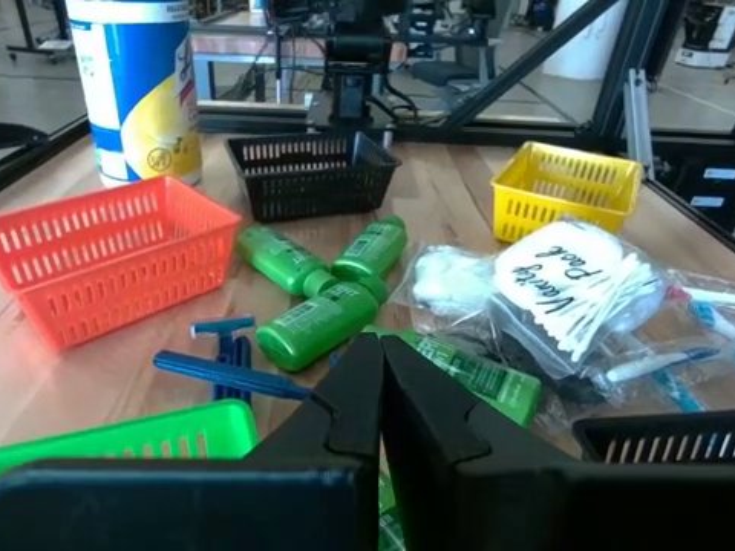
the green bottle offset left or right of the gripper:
2 centimeters left
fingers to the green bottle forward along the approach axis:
19 centimeters
